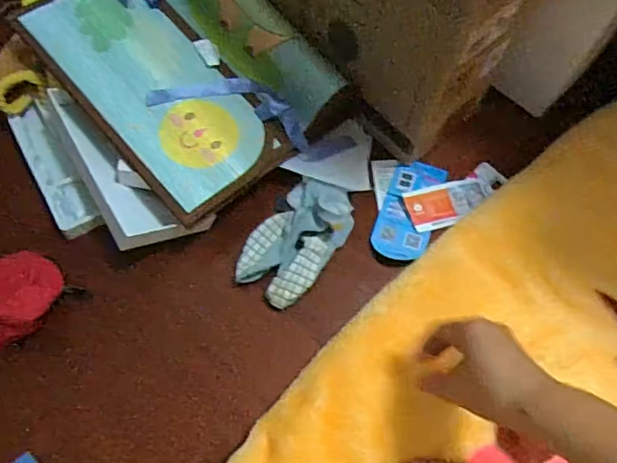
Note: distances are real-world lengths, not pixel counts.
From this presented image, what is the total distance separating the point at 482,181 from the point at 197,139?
331 mm

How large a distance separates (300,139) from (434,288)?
21.7 centimetres

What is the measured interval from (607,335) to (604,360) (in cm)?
2.8

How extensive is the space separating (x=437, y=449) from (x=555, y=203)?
11.52 inches

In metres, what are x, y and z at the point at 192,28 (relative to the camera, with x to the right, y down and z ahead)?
(-0.136, -0.238, 0.645)

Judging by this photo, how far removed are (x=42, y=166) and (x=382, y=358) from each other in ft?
1.38

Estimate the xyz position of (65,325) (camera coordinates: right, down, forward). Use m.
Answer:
(-0.243, 0.094, 0.550)

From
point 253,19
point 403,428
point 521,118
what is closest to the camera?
point 403,428

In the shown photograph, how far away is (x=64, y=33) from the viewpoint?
60.4cm

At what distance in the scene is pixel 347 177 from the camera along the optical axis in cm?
63.1

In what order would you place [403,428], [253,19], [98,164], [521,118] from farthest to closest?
1. [521,118]
2. [253,19]
3. [98,164]
4. [403,428]

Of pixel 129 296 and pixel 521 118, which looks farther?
pixel 521 118

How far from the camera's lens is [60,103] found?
0.58 meters

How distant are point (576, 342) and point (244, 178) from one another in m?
0.37

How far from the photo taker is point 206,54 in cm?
63.2

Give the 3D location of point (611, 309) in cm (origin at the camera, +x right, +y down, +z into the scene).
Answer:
(30.7, 7.9, 55.8)

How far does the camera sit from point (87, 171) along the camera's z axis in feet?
1.83

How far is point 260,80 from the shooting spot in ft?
2.09

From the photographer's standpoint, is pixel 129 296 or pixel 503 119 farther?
pixel 503 119

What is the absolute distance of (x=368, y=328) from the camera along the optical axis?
53.3 cm

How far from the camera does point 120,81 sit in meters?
0.59

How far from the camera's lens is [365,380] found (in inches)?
20.06

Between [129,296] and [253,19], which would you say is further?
[253,19]
